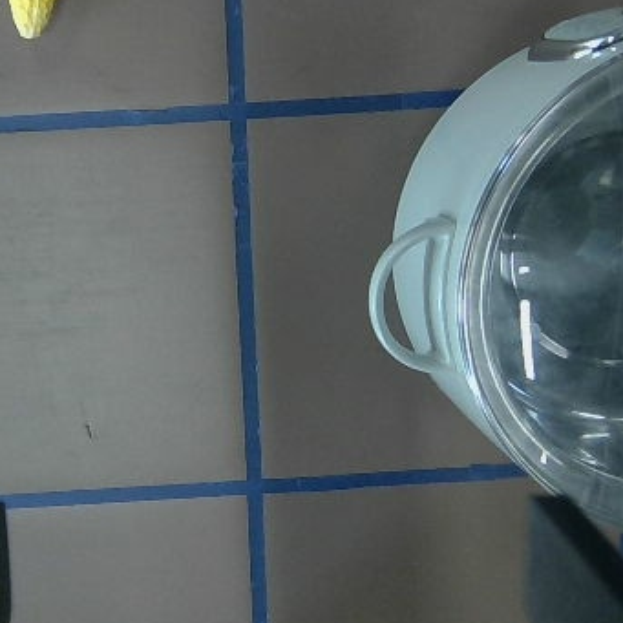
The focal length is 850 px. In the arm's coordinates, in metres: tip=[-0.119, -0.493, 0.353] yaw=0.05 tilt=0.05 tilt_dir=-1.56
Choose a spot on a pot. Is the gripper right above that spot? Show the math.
Pot: at (580, 256)
Spot straight below the gripper: (215, 221)
Gap right in the picture ≈ 0.202 m
Gap up in the picture ≈ -0.014 m
Picture right, in the arm's axes = (cos(yaw), sin(yaw)) = (cos(0.05), sin(0.05)) = (0.999, 0.050)
Picture up, in the arm's axes = (-sin(yaw), cos(yaw)) = (-0.050, 0.999)
Move = gap right · picture right + gap up · picture up = 0.202 · (0.999, 0.050) + (-0.014) · (-0.050, 0.999) = (0.202, -0.004) m
New position = tip + move = (-0.119, -0.493) + (0.202, -0.004) = (0.083, -0.497) m
Distance to move = √(0.202² + (-0.004)²) = 0.202 m
Lined up (within 0.02 m)? 0.202 ≥ 0.02, so no
